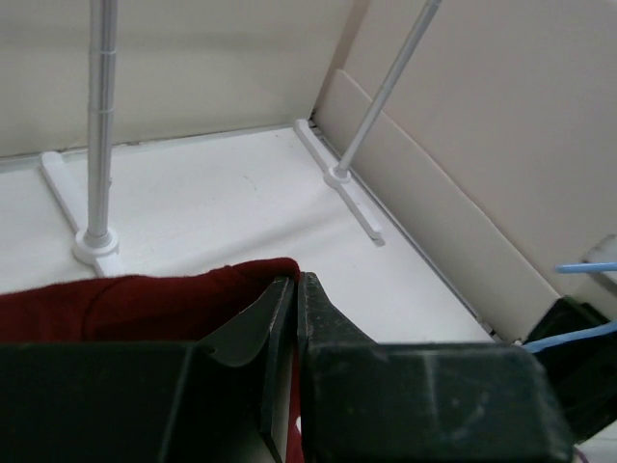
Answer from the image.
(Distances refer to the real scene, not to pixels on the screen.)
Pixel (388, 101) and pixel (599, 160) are 17.0 in apart.
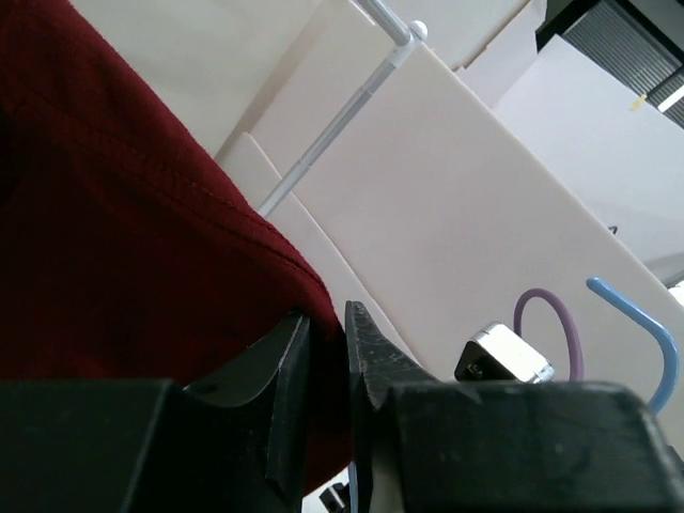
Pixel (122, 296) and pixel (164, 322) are 0.8 in apart.
